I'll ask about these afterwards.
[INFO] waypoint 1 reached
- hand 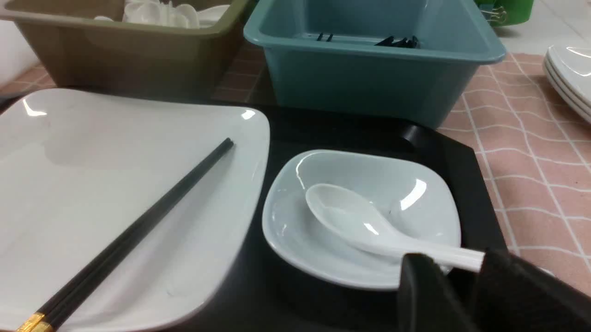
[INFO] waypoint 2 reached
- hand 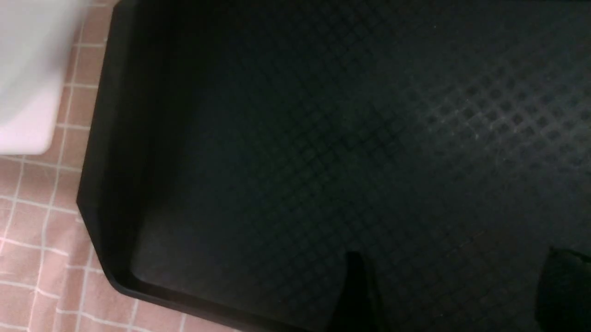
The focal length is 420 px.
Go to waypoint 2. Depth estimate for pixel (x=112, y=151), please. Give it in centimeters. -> around 34.8 centimetres
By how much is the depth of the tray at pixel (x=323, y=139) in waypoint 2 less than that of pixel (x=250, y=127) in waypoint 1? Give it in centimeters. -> 5.8 centimetres
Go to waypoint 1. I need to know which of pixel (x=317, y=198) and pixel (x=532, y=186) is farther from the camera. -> pixel (x=532, y=186)
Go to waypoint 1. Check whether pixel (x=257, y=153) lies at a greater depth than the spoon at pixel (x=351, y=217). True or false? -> true
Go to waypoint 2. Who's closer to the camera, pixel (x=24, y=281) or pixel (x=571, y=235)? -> pixel (x=571, y=235)
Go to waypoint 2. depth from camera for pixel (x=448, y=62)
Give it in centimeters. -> around 29.5 centimetres
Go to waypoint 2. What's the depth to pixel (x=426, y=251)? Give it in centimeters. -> around 29.0 centimetres
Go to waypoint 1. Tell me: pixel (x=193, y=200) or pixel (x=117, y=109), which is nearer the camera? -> pixel (x=193, y=200)
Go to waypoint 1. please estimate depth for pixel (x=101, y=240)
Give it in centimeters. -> around 29.3 centimetres
